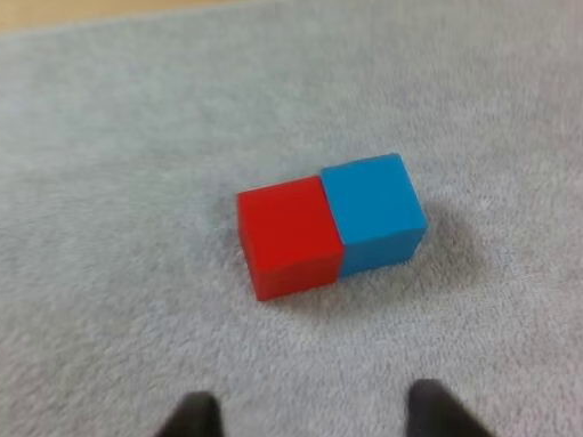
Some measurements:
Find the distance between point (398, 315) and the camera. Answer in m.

Maybe 0.306 metres.

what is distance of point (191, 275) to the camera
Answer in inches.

It's 12.2 inches away.

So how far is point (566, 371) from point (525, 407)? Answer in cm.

Around 2.5 centimetres.

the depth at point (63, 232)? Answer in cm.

Point (63, 232) sits about 31.6 centimetres away.

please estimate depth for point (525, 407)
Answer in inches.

Its depth is about 11.5 inches.

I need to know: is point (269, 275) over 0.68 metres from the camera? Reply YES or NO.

NO.

